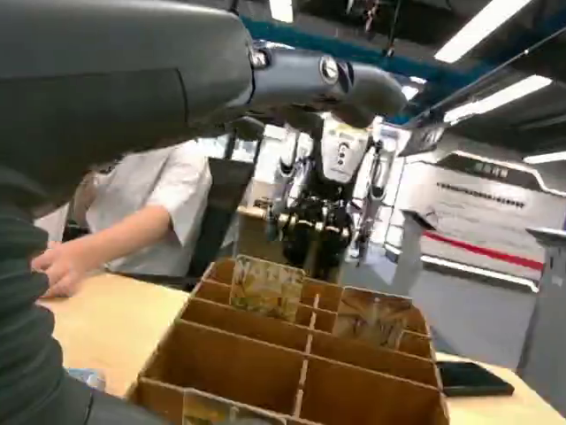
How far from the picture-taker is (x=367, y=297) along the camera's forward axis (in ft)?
0.86

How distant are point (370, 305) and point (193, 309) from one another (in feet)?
0.41

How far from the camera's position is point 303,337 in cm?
26.7

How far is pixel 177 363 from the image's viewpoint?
25.5cm

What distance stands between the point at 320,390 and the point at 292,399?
1.9cm

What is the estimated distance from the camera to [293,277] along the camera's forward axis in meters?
0.27

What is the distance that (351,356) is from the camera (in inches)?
10.36

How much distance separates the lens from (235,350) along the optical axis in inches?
9.91

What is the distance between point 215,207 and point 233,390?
723mm

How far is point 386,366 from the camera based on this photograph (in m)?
0.26

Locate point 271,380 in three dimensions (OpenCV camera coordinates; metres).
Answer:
(-0.008, 0.111, 0.249)

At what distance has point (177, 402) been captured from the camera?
0.21 metres

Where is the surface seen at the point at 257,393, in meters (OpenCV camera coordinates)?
(-0.016, 0.120, 0.250)

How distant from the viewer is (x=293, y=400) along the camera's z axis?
0.810 feet

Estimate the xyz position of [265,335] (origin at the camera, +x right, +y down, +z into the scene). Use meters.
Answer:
(-0.012, 0.087, 0.268)

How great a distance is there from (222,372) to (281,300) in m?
0.06
